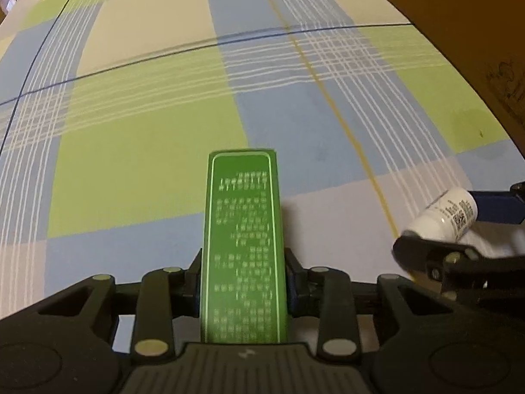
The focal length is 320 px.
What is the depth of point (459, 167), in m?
0.20
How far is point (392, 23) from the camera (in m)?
0.30
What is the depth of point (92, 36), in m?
0.32
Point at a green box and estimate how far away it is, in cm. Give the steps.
Position in the image: (244, 276)
Edge pixels: (203, 246), (283, 246)
Apparent span = 283 - 203 = 80 px
Real span ≈ 2.9 cm
Distance = focal length × real span / apparent span = 320 × 2.9 / 80 = 11.6 cm
